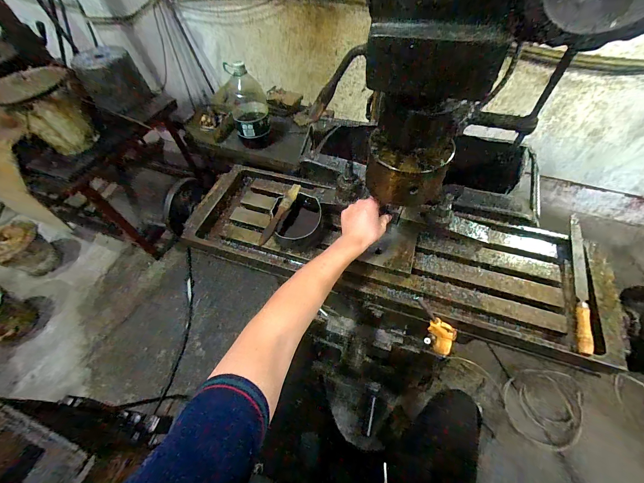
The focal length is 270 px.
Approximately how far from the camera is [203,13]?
162.2 cm

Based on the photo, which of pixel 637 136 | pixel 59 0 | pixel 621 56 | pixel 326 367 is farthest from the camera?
pixel 59 0

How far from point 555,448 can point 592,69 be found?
4.971 feet

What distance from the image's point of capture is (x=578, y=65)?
1.14 metres

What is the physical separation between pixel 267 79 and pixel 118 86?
844 mm

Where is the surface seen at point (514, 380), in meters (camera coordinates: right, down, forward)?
(0.801, 0.575, 1.131)

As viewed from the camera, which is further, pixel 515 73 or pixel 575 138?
pixel 575 138

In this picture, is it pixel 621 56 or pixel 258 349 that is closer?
pixel 258 349

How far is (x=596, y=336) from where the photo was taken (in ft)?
1.44

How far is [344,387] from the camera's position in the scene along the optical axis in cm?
59.6

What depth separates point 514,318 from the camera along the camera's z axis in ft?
1.49

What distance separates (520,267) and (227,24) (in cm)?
196.3

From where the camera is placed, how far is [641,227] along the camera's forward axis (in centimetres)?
150.6

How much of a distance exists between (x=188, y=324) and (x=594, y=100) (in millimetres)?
2119

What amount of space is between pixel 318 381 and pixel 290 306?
13.34 inches

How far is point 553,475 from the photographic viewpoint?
98.8 cm

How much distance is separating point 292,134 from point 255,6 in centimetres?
71.0

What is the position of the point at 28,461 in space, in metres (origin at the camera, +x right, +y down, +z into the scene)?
(-0.525, 0.394, 0.487)

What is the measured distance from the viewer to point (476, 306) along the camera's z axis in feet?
1.53

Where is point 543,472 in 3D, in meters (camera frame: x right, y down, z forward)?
(0.813, 0.848, 1.000)

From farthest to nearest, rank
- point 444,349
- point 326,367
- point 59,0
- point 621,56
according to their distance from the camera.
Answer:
point 59,0 > point 621,56 > point 326,367 > point 444,349

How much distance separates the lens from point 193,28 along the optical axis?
1.72 m

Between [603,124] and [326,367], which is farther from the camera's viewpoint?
[603,124]
